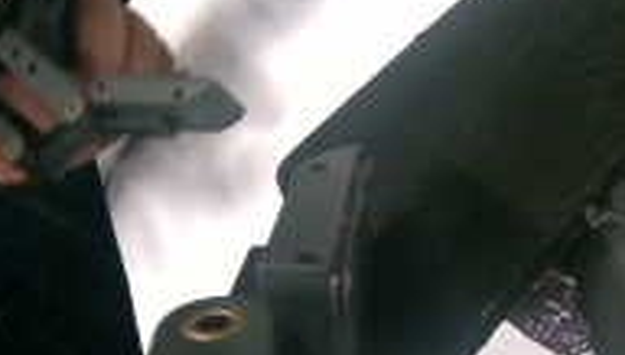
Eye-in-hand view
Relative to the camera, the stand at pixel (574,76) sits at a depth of 9.5 centimeters.
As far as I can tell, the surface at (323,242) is 7.6 centimeters from the camera.
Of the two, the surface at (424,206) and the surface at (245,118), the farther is the surface at (245,118).
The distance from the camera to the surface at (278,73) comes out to 26.2 centimeters.
